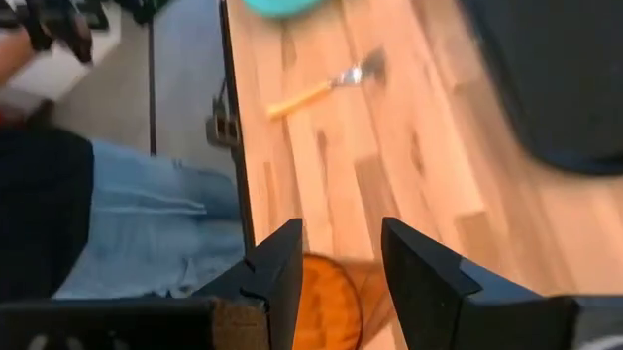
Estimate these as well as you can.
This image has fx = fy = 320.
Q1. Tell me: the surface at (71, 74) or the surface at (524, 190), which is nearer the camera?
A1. The surface at (524, 190)

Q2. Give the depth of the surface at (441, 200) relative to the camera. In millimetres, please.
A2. Approximately 356 millimetres

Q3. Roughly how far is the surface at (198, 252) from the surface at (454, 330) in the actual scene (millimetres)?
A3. Approximately 866 millimetres

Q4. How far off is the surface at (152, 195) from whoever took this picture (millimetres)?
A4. Approximately 783 millimetres

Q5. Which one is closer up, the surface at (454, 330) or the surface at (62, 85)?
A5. The surface at (454, 330)

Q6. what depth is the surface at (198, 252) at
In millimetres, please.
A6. Approximately 846 millimetres

